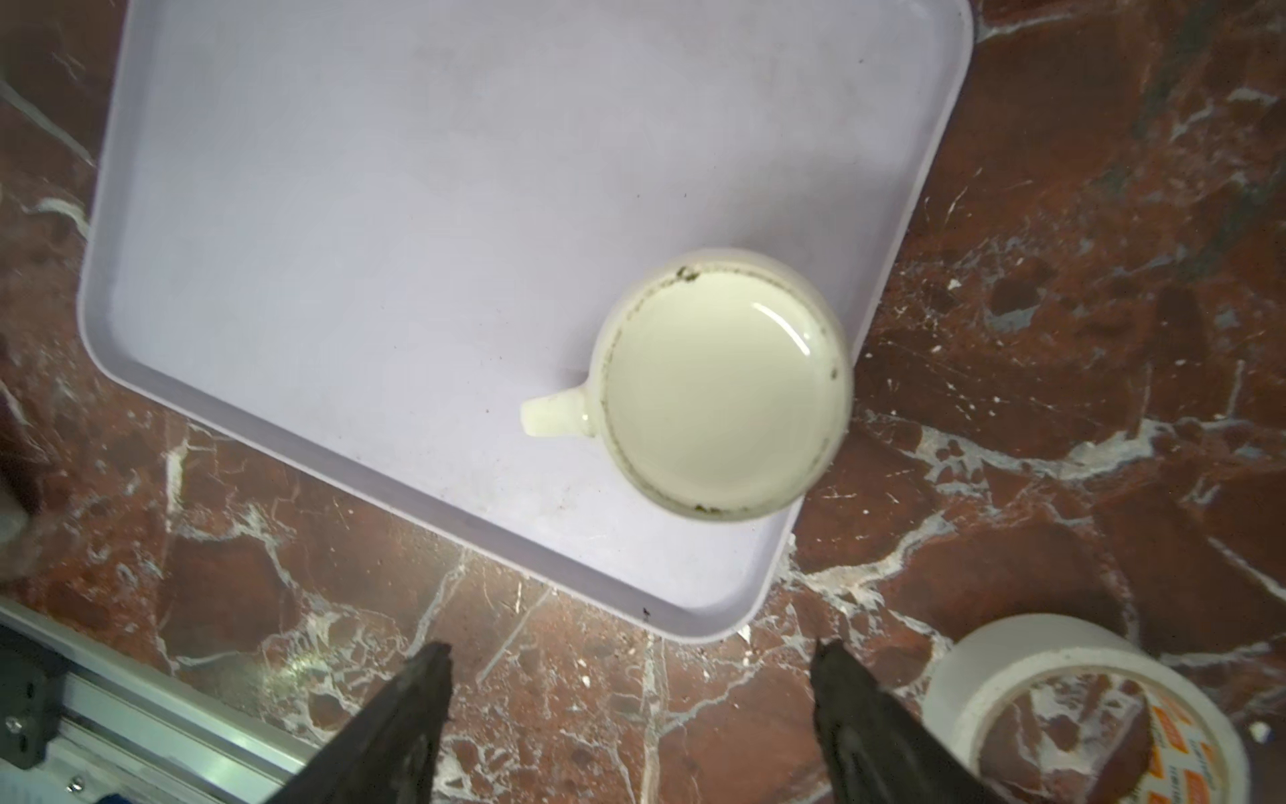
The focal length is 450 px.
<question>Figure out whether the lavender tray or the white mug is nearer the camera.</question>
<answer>The white mug</answer>
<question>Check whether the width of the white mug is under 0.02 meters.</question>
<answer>No</answer>
